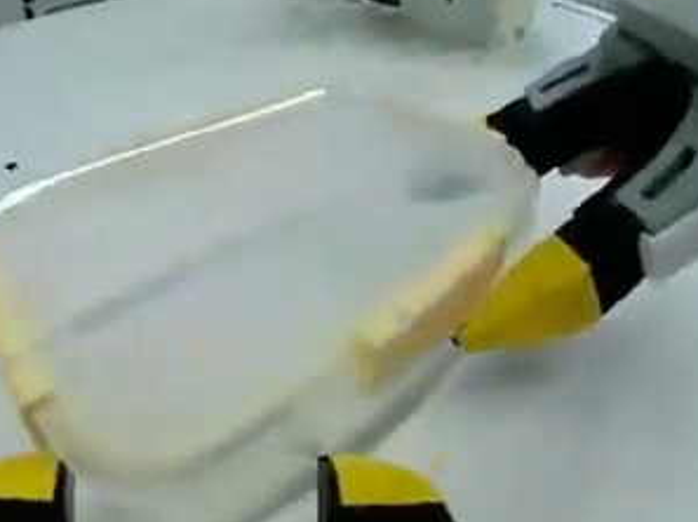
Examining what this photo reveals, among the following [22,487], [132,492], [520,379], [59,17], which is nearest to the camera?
[22,487]

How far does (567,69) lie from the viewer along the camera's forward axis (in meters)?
0.20

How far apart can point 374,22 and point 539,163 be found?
21.87 inches

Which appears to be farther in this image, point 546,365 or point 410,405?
point 546,365

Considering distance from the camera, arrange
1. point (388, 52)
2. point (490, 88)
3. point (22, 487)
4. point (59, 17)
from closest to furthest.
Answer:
point (22, 487) < point (490, 88) < point (388, 52) < point (59, 17)

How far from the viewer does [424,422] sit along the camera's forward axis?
17.1cm

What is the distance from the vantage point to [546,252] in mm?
148

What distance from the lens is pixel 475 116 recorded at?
0.40 metres

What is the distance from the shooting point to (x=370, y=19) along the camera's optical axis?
0.68 meters

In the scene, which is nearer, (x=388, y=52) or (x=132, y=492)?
(x=132, y=492)

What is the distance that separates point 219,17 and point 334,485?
2.304 ft

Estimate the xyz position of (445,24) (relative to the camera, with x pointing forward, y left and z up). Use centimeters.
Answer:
(62.4, -15.1, 31.4)

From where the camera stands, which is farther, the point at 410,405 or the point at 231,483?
the point at 410,405

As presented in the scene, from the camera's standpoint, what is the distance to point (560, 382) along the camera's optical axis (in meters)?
0.19

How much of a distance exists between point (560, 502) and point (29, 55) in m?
0.67

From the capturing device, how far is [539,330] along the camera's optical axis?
5.72 inches

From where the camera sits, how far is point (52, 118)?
0.34 meters

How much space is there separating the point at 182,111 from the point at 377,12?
1.655 ft

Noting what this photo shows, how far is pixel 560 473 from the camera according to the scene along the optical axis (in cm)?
15.8

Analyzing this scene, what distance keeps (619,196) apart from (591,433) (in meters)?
0.09

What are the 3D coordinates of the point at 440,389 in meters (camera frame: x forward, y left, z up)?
(0.183, -0.037, -0.048)

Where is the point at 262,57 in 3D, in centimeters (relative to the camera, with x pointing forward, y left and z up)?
(48.2, 8.3, 21.2)

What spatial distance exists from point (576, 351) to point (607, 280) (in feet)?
0.27
